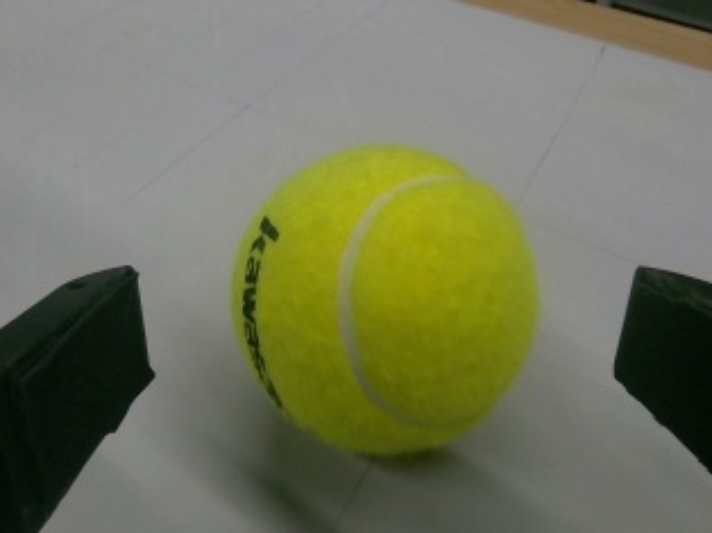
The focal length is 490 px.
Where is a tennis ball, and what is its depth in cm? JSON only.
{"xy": [384, 282], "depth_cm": 8.1}
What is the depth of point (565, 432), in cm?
12.9
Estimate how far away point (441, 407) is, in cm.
8.7
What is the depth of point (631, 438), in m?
0.129
